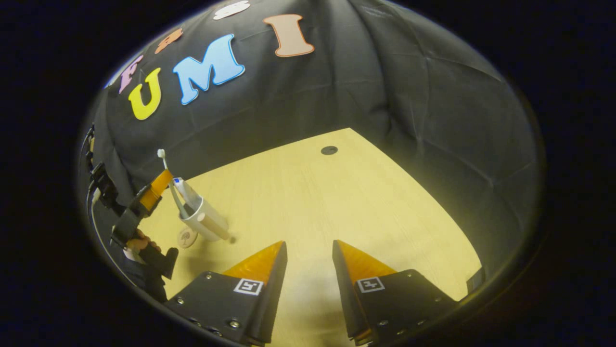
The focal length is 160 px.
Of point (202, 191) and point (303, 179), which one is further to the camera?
point (202, 191)

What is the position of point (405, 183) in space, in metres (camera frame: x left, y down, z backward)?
(-0.233, 0.016, -0.321)

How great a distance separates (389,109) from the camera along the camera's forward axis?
581 millimetres

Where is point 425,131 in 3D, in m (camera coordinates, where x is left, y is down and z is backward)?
(-0.413, -0.185, -0.410)

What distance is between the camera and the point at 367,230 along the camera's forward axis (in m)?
0.26

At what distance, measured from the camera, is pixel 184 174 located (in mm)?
639

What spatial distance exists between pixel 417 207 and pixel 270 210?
0.33 m

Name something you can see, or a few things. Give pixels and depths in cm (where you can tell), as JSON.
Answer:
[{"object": "toothbrush", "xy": [175, 195]}, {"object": "small round coaster", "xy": [186, 237], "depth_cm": 30.0}, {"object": "white cup", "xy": [205, 219], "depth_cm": 22.2}]

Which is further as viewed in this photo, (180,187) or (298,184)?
(298,184)

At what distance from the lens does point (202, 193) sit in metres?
0.46

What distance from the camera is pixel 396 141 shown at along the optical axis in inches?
23.70

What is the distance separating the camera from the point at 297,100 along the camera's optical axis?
1.843 feet

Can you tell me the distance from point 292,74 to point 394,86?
16.56 inches

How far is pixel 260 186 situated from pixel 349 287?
15.60 inches

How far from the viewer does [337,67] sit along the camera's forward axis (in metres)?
0.49

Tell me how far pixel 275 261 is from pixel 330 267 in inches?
6.01

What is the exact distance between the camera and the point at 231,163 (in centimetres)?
60.6
